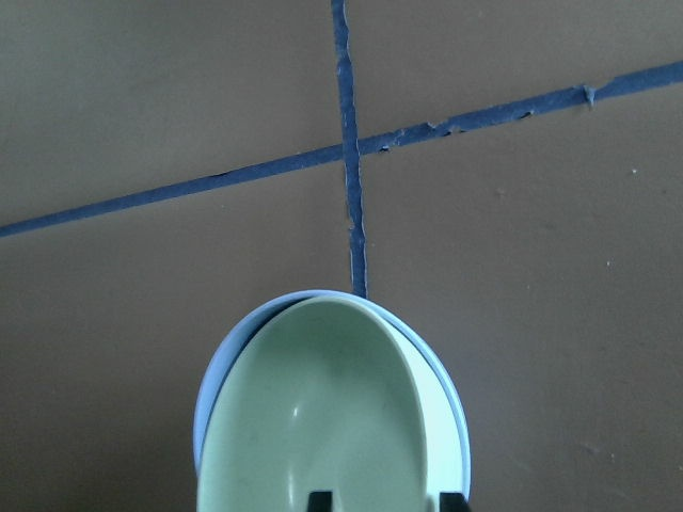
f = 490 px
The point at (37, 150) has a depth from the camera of 424 mm.
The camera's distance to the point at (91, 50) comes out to 408 mm.
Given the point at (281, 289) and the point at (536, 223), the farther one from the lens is the point at (281, 289).
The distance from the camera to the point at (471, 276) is 257 mm.
